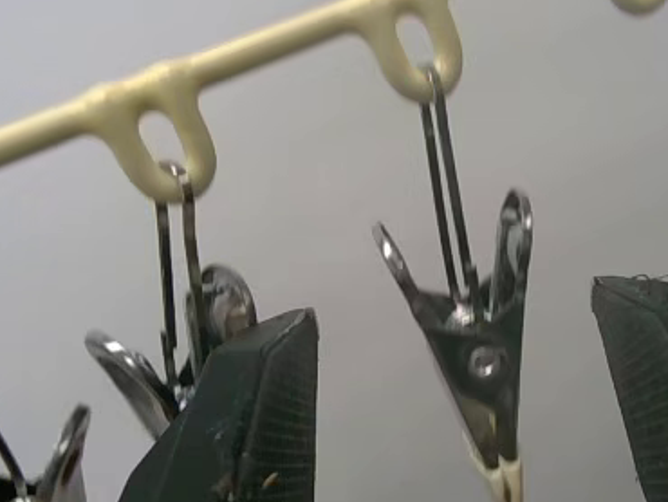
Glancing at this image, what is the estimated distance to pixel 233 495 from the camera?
67mm

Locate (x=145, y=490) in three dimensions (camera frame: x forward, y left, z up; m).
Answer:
(0.070, 0.018, -0.023)

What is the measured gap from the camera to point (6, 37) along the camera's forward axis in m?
0.555

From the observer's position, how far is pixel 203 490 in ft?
0.222

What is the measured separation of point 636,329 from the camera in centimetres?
8.5

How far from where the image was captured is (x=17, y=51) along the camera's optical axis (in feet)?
1.835

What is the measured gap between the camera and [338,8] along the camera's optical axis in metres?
0.111

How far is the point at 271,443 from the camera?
0.077 metres

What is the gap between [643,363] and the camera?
8.2 centimetres

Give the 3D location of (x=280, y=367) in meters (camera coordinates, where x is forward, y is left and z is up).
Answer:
(0.086, 0.006, -0.014)

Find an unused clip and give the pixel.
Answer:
[473, 367]
